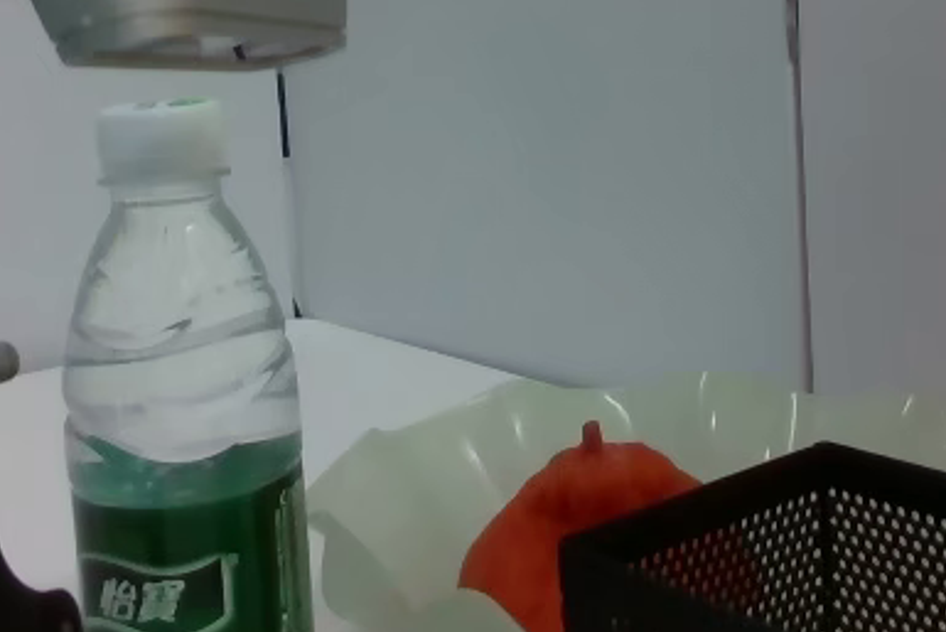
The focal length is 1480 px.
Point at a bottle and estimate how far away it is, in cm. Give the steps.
Position in the image: (185, 458)
Opposite edges: (68, 413), (298, 399)
Span in pixels = √((298 − 68)² + (413 − 399)²) = 230 px
Actual span ≈ 5.8 cm
Distance = focal length × actual span ÷ span in pixels = 1480 × 5.8 ÷ 230 = 37.3 cm
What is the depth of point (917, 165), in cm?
57.2
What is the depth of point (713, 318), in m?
0.664
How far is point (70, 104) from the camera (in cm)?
86.0
